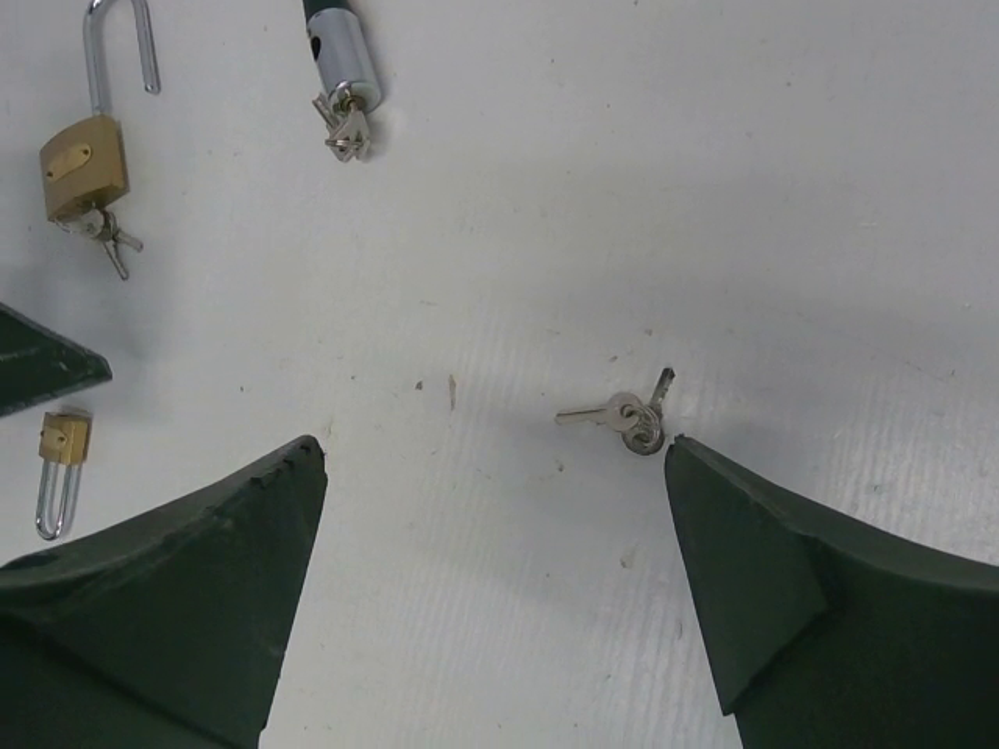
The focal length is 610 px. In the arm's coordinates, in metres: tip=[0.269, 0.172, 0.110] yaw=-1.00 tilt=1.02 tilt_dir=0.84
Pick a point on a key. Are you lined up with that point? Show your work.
Key: pixel (618, 414)
Spot straight below the gripper: (592, 442)
Gap right in the image ~ 0.011 m
Gap up in the image ~ 0.011 m
Image right, in the arm's axes = (cos(yaw), sin(yaw)) = (cos(-1.00), sin(-1.00)) = (0.540, -0.841)
Image up, in the arm's axes = (-sin(yaw), cos(yaw)) = (0.841, 0.540)
Move = gap right * image right + gap up * image up = 0.011 * (0.540, -0.841) + 0.011 * (0.841, 0.540) = (0.015, -0.003) m
Target = tip + move = (0.269, 0.172) + (0.015, -0.003) = (0.284, 0.169) m
Length of the move = sqrt(0.015**2 + (-0.003)**2) = 0.015 m
Lined up (within 0.02 m)? 0.015 < 0.02, so yes
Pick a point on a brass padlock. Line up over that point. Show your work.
Brass padlock: pixel (85, 178)
Spot straight below the gripper: (592, 442)
Gap right in the image ~ -0.286 m
Gap up in the image ~ 0.143 m
Image right, in the arm's axes = (cos(yaw), sin(yaw)) = (cos(-1.00), sin(-1.00)) = (0.540, -0.841)
Image up, in the arm's axes = (-sin(yaw), cos(yaw)) = (0.841, 0.540)
Move = gap right * image right + gap up * image up = -0.286 * (0.540, -0.841) + 0.143 * (0.841, 0.540) = (-0.034, 0.318) m
Target = tip + move = (0.269, 0.172) + (-0.034, 0.318) = (0.235, 0.490) m
Length of the move = sqrt((-0.034)**2 + 0.318**2) = 0.320 m
Already lined up (within 0.02 m)? 0.320 >= 0.02, so no
